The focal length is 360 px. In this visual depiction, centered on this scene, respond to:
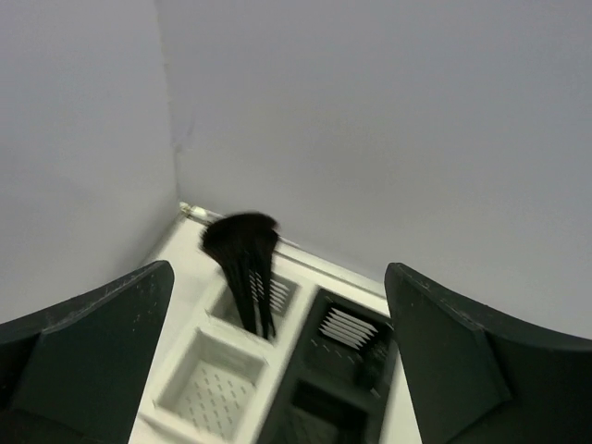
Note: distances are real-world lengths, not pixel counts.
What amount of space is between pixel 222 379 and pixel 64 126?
312 mm

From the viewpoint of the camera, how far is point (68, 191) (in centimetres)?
36.0

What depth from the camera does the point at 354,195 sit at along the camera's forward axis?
46.3cm

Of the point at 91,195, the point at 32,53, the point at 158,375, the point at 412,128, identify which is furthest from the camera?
the point at 91,195

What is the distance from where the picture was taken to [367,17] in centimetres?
30.0

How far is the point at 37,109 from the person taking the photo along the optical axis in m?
0.290

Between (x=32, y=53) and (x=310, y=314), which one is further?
(x=310, y=314)

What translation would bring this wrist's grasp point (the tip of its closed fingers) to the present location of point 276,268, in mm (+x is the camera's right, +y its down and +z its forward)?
(-13, 29, 259)

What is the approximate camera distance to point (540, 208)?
37.8 centimetres

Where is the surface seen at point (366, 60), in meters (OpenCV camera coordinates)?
(0.068, -0.152, 0.328)

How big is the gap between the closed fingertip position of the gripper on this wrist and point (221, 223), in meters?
0.230

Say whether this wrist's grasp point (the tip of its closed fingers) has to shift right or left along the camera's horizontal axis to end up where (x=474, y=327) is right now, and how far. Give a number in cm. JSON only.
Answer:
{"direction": "right", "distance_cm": 4.6}

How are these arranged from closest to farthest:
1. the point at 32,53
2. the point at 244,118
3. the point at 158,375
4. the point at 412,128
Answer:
the point at 32,53
the point at 158,375
the point at 412,128
the point at 244,118

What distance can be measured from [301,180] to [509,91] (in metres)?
0.252

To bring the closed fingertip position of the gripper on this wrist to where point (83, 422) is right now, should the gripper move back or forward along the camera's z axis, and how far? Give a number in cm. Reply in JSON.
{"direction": "back", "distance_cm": 6.2}

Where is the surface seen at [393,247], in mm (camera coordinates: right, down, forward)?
(143, 28, 512)

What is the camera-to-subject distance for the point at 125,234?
494mm

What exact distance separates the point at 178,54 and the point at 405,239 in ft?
1.182

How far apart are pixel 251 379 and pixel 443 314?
1.177 ft

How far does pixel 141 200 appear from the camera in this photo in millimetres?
500

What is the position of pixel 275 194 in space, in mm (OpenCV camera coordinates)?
(-25, -47, 517)

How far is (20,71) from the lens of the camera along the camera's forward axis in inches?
10.47

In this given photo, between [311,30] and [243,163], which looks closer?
[311,30]

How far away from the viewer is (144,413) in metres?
0.302

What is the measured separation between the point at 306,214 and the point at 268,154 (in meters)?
0.108

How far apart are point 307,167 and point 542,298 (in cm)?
36.1

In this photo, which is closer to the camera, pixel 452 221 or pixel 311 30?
pixel 311 30
